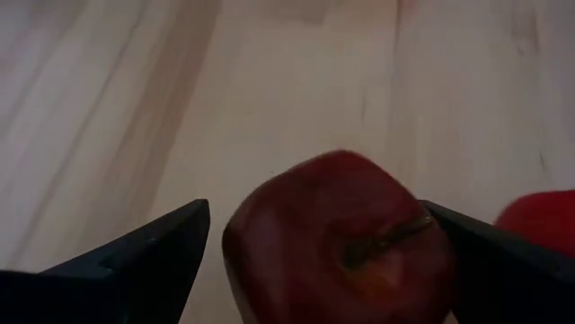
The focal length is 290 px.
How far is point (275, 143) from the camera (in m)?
0.151
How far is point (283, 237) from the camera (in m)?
0.072
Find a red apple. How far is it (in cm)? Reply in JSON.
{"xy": [338, 253], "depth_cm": 7.0}
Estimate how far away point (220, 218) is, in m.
0.138
